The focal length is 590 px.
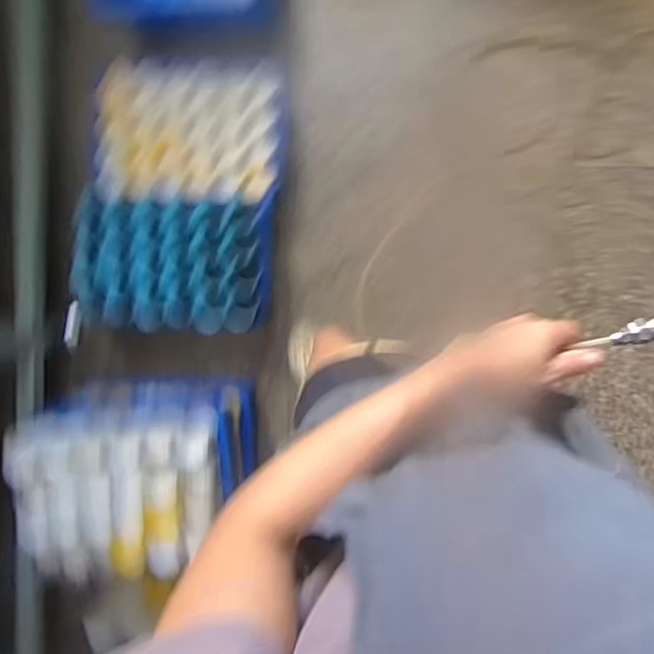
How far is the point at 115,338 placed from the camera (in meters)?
1.419

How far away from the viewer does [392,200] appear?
128.8 centimetres

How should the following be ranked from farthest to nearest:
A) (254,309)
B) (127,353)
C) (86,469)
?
(127,353)
(254,309)
(86,469)

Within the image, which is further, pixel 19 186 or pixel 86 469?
pixel 19 186

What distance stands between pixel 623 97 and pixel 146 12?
102.2 cm

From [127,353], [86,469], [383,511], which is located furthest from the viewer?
[127,353]

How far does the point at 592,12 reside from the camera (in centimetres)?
119.5

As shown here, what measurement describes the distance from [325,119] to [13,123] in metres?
0.633

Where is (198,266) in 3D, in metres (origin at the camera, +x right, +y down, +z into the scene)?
(-0.259, -0.123, 1.197)

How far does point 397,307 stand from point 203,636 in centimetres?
103.8

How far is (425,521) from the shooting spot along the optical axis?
270 millimetres

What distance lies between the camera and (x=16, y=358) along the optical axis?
1229 mm

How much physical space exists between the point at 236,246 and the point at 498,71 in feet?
2.173

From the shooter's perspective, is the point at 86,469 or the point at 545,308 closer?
the point at 86,469

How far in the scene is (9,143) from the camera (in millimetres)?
1184

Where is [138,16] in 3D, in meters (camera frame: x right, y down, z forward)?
(-0.394, -0.651, 1.227)

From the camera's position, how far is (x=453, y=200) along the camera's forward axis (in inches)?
48.88

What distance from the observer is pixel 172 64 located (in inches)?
48.98

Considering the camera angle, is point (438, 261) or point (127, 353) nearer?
point (438, 261)

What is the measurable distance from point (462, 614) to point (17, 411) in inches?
48.15

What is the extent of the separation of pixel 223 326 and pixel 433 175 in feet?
1.819

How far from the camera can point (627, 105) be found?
1.213 meters

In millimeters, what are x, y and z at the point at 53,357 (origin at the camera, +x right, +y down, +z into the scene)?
(-617, 67, 1353)
